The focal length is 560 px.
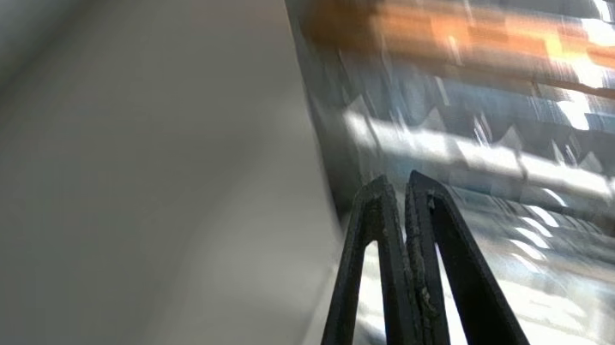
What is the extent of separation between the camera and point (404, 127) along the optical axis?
0.50 meters

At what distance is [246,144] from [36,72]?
0.446 ft

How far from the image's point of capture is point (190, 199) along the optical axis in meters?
0.25

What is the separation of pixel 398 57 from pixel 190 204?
11.47 inches

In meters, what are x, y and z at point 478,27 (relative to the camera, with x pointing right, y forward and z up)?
(0.139, 0.456, 0.118)

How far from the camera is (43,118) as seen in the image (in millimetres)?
164

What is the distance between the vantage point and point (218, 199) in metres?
0.27

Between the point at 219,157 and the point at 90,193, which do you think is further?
the point at 219,157

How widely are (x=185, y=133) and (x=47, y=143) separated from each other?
0.07 m

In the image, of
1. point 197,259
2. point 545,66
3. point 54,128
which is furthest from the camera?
point 545,66

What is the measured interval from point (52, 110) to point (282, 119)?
0.17 m

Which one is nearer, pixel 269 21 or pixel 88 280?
pixel 88 280

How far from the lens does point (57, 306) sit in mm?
180

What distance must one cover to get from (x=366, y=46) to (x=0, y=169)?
377 millimetres

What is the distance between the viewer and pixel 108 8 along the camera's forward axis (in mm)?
181

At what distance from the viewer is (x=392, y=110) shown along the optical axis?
511 mm

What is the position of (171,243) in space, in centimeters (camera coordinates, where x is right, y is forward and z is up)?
(-5.7, 23.7, -3.0)

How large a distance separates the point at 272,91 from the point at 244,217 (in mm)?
69

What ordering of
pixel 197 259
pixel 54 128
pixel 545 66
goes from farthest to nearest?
1. pixel 545 66
2. pixel 197 259
3. pixel 54 128

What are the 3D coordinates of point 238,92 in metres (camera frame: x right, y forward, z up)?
(-0.033, 0.269, 0.037)

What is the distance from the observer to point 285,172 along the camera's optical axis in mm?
339

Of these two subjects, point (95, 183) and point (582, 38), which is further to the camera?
point (582, 38)

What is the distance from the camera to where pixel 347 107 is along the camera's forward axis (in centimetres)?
51.2
